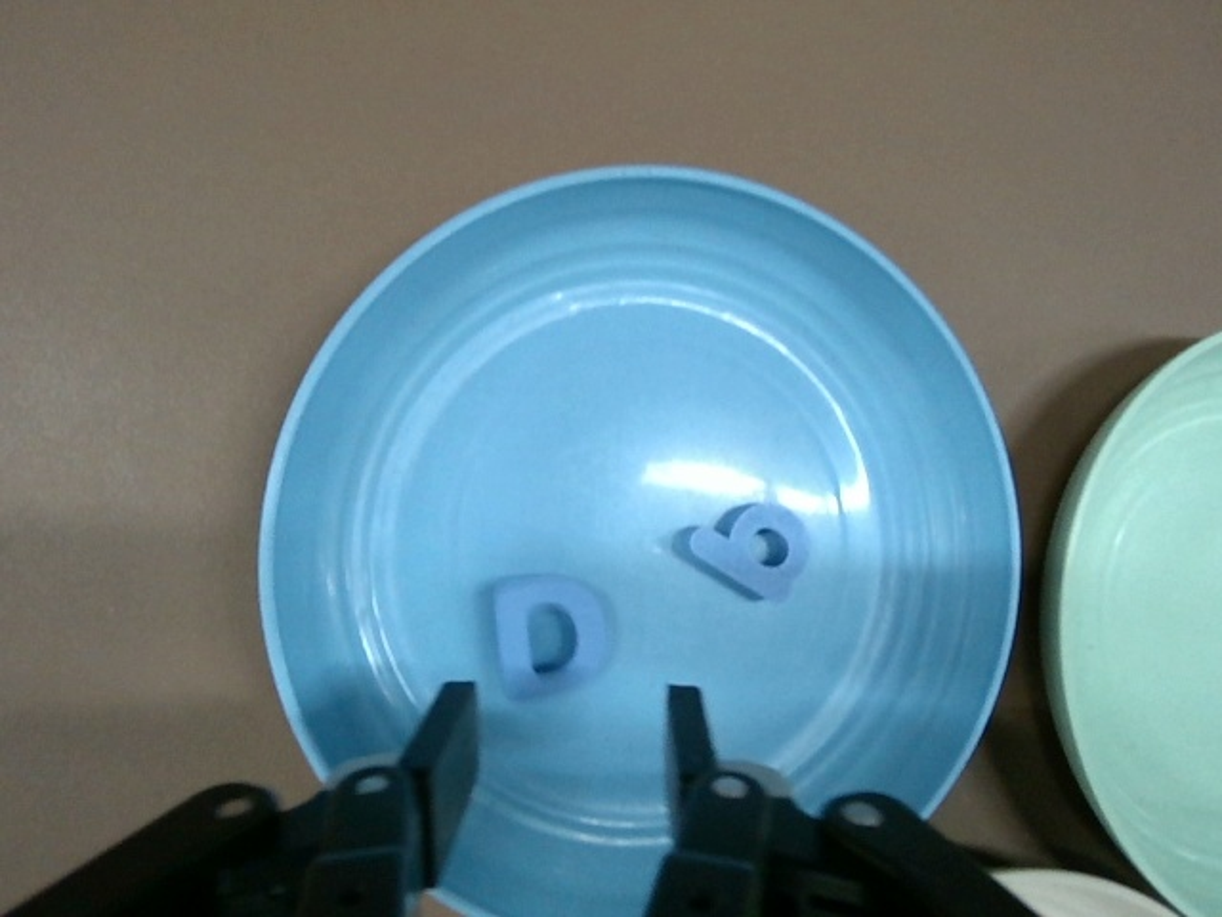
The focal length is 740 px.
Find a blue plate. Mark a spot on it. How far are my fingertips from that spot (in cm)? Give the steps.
Where the fingertips would meet: at (570, 746), depth ≈ 16.4 cm
Blue plate: at (617, 358), depth ≈ 20.8 cm
Forward = object depth - fingertip depth = 20.8 - 16.4 = 4.4 cm
Right of the fingertips ≈ 1.1 cm
Down from the fingertips ≈ -9.3 cm
Distance = √(forward² + right² + down²) = √(4.4² + 1.1² + (-9.3)²) = 10.3 cm
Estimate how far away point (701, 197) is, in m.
0.198
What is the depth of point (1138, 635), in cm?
24.1
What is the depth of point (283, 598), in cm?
16.9
